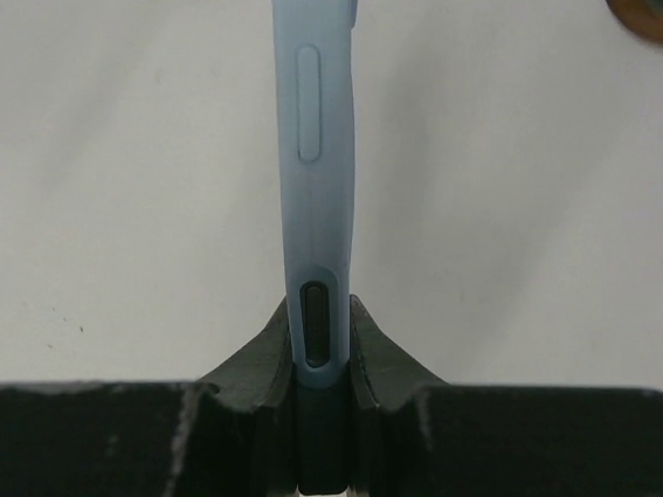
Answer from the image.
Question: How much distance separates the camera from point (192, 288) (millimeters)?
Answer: 292 millimeters

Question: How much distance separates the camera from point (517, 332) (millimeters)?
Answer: 270 millimeters

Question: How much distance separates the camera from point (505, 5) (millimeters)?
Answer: 282 millimeters

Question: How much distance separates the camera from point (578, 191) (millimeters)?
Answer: 271 millimeters

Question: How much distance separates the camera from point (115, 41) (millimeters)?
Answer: 308 millimeters

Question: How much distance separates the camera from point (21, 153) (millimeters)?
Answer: 310 millimeters

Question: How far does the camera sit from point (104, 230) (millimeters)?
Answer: 301 millimeters

